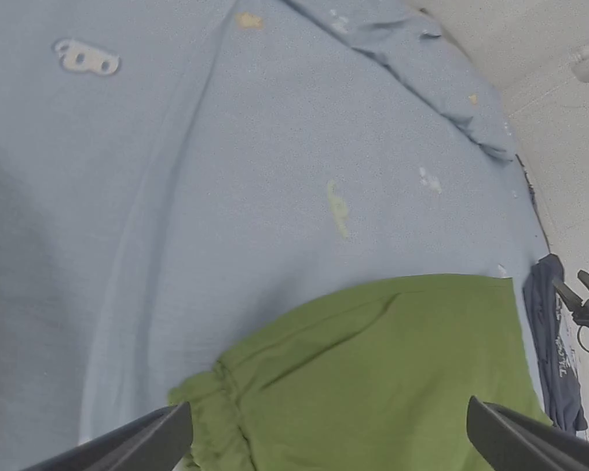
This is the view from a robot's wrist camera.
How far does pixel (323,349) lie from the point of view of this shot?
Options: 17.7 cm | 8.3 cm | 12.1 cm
17.7 cm
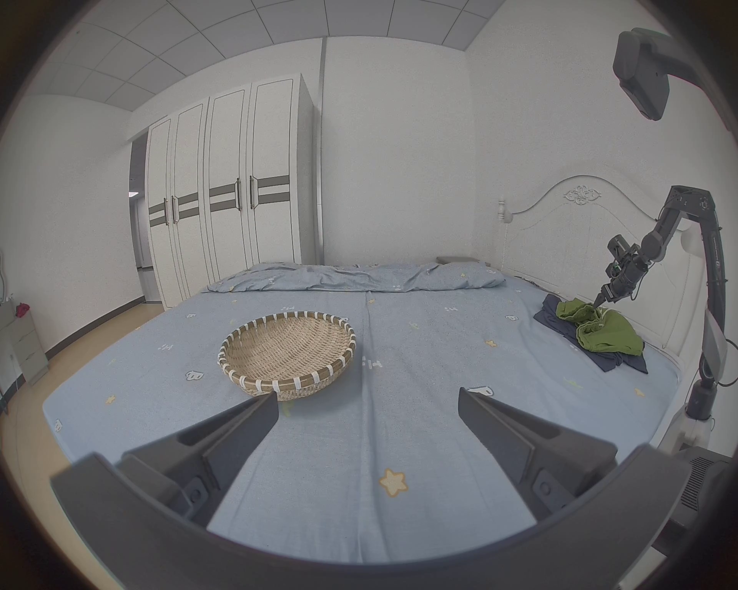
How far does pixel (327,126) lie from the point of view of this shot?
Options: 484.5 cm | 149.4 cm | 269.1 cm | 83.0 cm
149.4 cm
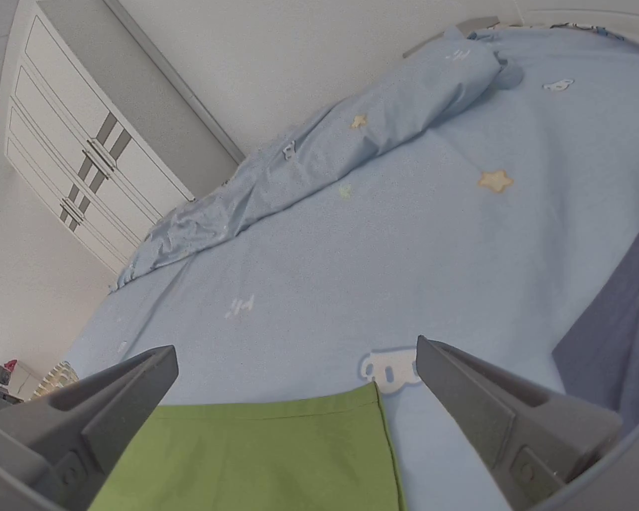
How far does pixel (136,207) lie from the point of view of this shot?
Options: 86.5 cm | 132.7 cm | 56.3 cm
132.7 cm
